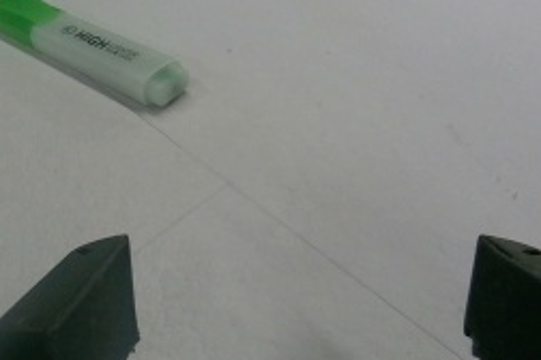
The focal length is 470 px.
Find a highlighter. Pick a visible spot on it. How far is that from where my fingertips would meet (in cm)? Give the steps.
Where the fingertips would meet: pixel (295, 264), depth: about 11.2 cm
Highlighter: pixel (86, 48), depth: about 20.8 cm
Ahead = object depth - fingertip depth = 20.8 - 11.2 = 9.6 cm
Right of the fingertips: about -8.6 cm
Down from the fingertips: about -9.1 cm
Total distance = sqrt(ahead^2 + right^2 + down^2) = sqrt(9.6^2 + (-8.6)^2 + (-9.1)^2) = 15.8 cm
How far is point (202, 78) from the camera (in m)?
0.217
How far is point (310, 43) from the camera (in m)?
0.233
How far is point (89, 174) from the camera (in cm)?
18.2
